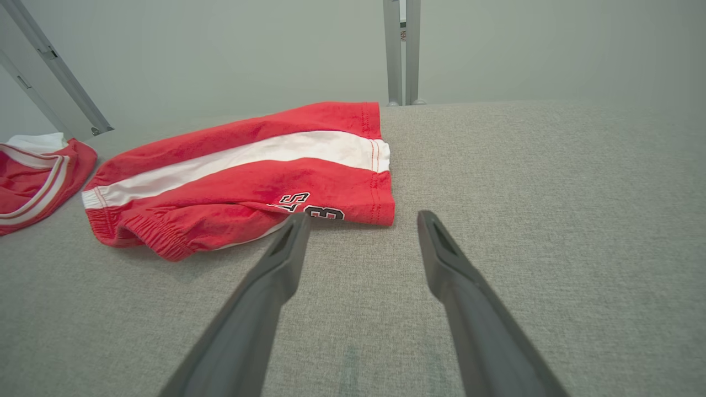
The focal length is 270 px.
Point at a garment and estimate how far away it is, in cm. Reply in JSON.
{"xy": [202, 191], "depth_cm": 23.0}
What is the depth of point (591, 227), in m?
0.206
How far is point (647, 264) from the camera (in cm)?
18.0
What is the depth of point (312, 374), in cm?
16.2
